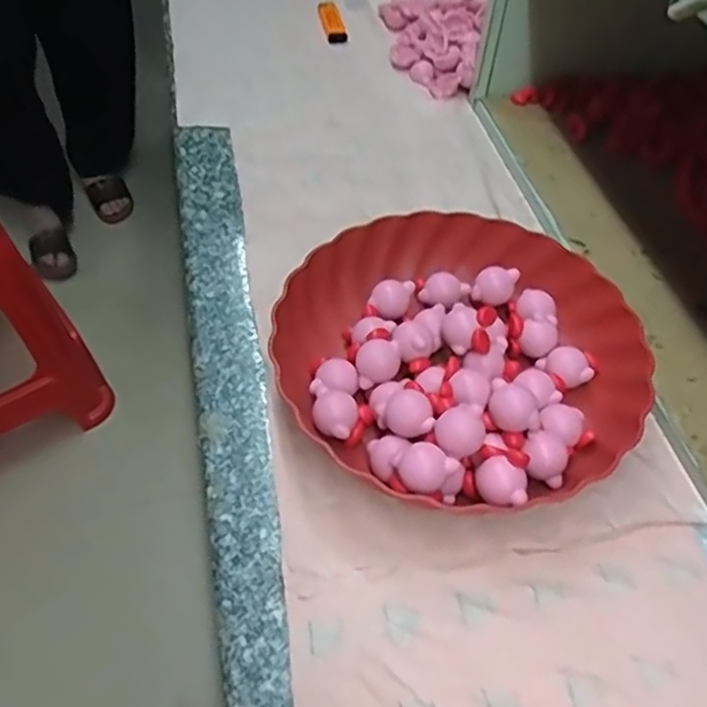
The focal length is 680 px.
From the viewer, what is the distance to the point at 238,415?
0.47 metres

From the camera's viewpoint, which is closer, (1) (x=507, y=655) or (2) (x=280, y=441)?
(1) (x=507, y=655)

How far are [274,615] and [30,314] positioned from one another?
3.206 ft

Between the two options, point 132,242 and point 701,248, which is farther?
point 132,242

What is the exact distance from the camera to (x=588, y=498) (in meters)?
0.43

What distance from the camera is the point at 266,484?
1.419 ft

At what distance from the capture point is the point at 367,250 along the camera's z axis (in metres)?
0.52

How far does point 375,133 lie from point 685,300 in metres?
0.34

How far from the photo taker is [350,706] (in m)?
0.35

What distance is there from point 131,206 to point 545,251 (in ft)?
5.28

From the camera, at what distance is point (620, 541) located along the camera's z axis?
1.359 feet

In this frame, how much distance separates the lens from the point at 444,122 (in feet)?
2.29

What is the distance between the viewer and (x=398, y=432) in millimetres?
420

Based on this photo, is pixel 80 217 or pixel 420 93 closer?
pixel 420 93

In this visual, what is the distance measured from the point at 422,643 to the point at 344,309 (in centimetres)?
24.6

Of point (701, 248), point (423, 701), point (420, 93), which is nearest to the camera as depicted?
point (423, 701)

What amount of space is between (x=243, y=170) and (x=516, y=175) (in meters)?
0.26

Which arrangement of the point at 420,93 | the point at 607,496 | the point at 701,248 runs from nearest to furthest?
the point at 607,496 → the point at 701,248 → the point at 420,93

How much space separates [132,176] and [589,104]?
1.57 m

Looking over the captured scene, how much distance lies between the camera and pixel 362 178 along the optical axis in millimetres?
651

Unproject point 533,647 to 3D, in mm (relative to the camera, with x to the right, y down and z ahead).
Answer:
(99, 161, 373)

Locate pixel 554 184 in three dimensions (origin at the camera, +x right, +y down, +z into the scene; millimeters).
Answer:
(188, -158, 632)

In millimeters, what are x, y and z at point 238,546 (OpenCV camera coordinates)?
(-68, 115, 405)
